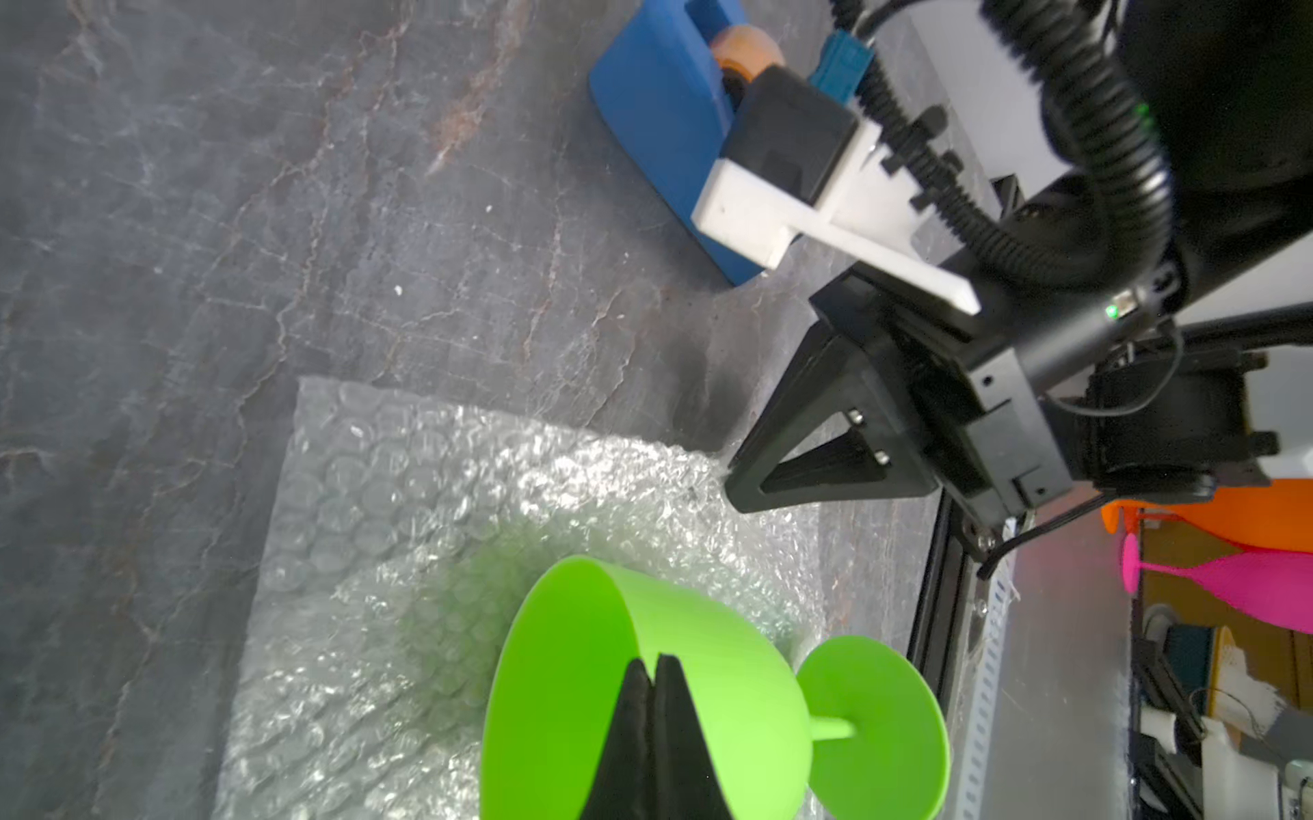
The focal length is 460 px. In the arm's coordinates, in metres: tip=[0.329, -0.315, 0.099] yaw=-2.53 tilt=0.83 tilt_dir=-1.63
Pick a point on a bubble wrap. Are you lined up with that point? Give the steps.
Bubble wrap: at (431, 505)
Spot straight below the gripper: (516, 595)
Error right in the image ≈ -0.030 m
Error up in the image ≈ 0.030 m
Image right, in the arm's axes = (cos(yaw), sin(yaw)) = (cos(-2.53), sin(-2.53)) = (-0.819, -0.574)
Image up, in the arm's axes = (-sin(yaw), cos(yaw)) = (0.574, -0.819)
Move = error right × image right + error up × image up = -0.030 × (-0.819, -0.574) + 0.030 × (0.574, -0.819) = (0.042, -0.007) m
New position = tip + move = (0.329, -0.315) + (0.042, -0.007) = (0.371, -0.322) m
Length of the move = √(0.042² + (-0.007)²) = 0.043 m
Lined up (within 0.02 m)? 0.043 ≥ 0.02, so no
